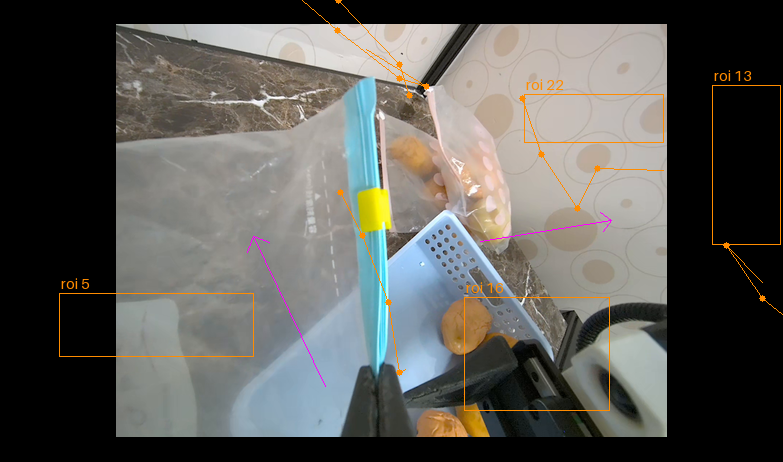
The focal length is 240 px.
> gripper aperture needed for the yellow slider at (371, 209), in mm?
Looks like 12 mm.
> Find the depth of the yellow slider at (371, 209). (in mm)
Looks like 91 mm.
